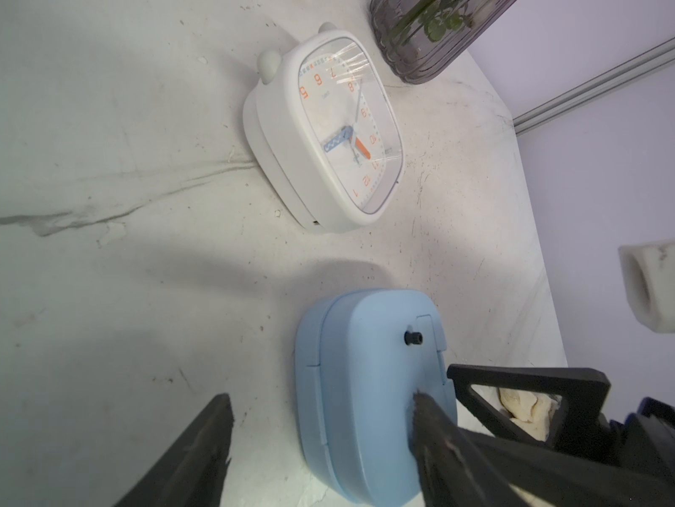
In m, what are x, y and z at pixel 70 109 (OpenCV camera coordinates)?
(-0.100, -0.050, 0.101)

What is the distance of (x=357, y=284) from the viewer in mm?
192

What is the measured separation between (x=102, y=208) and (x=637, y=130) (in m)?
0.864

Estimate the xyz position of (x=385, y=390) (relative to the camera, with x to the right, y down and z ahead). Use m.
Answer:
(0.022, 0.058, 0.132)

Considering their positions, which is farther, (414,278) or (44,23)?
(414,278)

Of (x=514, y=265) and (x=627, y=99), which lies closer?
(x=514, y=265)

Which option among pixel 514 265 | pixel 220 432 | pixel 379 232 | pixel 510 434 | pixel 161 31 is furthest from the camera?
pixel 514 265

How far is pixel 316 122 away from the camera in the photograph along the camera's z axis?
0.472 ft

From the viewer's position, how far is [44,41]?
10.0cm

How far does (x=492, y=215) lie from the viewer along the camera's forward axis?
0.431m

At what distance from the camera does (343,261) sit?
18.7 cm

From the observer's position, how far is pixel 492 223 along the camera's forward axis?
1.388 feet

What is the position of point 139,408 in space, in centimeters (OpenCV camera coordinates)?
(-7.0, 5.2, 9.9)

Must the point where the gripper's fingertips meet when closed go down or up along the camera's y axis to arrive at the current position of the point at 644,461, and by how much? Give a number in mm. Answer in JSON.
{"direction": "down", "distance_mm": 27}

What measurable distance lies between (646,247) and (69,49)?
24.8cm

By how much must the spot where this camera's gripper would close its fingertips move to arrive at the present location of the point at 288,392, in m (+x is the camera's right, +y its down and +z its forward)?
(-0.020, 0.015, 0.045)

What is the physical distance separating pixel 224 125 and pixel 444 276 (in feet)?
0.751

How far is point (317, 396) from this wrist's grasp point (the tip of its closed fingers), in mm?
34

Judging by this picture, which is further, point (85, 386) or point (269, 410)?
point (269, 410)

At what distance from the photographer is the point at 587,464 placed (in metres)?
0.103

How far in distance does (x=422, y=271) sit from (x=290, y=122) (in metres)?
0.176

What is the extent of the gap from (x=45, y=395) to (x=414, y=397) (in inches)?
5.66

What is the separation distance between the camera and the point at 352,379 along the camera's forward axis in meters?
0.119

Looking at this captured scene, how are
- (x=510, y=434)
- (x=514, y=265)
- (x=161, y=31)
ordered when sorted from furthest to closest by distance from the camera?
(x=514, y=265) > (x=510, y=434) > (x=161, y=31)

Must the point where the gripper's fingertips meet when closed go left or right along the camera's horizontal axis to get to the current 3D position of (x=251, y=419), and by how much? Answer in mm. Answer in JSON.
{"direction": "left", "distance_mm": 34}

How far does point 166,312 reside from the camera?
11.1 centimetres

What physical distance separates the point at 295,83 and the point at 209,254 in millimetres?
80
